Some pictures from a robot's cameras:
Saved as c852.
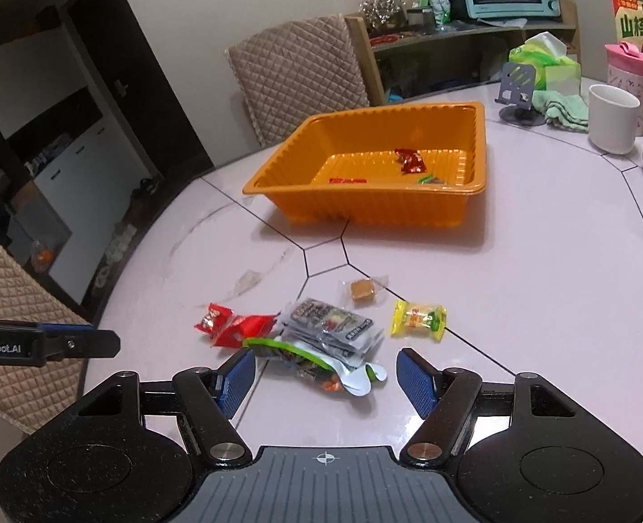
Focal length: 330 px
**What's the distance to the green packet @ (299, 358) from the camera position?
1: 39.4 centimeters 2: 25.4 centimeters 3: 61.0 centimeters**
2: 25.4 centimeters

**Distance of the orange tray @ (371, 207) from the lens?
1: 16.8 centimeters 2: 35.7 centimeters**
2: 35.7 centimeters

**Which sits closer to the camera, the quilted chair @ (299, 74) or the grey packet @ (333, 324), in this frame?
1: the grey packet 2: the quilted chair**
1: the grey packet

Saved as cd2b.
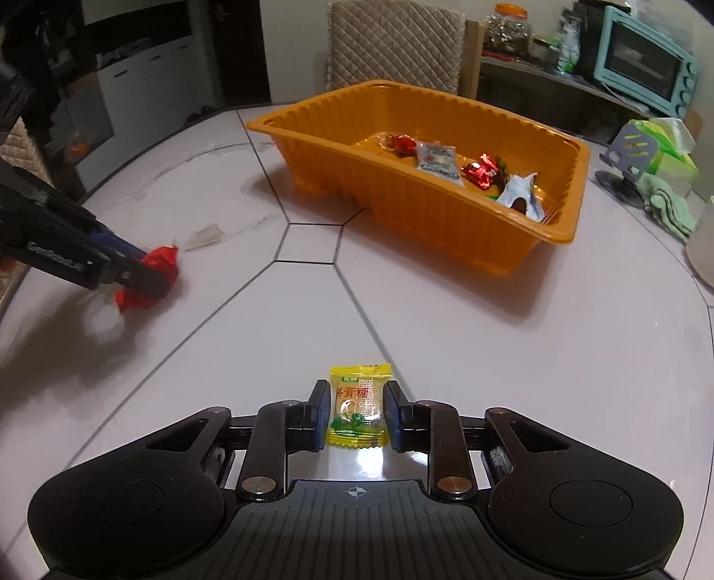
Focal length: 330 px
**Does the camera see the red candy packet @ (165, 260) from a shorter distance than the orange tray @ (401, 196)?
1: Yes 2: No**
1: Yes

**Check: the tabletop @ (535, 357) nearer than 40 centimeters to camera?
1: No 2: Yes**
2: Yes

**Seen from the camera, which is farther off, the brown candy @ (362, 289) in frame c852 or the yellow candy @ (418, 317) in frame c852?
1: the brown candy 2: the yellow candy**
1: the brown candy

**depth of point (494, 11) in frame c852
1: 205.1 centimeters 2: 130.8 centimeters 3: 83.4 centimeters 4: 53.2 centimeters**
3: 83.4 centimeters

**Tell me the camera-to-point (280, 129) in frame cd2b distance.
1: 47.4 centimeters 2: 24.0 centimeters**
2: 24.0 centimeters

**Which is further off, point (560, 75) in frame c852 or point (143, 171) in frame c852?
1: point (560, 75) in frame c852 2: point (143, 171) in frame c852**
2: point (143, 171) in frame c852

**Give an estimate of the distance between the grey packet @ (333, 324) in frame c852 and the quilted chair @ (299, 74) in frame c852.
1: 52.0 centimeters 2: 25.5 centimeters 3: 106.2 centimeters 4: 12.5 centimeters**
3: 106.2 centimeters

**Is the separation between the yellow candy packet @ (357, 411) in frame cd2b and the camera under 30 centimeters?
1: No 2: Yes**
2: Yes

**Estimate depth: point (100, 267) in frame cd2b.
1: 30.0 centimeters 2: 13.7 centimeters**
2: 13.7 centimeters

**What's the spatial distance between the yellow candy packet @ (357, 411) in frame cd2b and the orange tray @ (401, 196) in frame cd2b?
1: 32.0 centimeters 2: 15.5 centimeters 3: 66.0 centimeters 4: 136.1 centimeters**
2: 15.5 centimeters

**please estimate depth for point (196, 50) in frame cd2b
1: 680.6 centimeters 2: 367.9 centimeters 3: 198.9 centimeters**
3: 198.9 centimeters

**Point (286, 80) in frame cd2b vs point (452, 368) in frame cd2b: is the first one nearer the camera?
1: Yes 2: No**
2: No

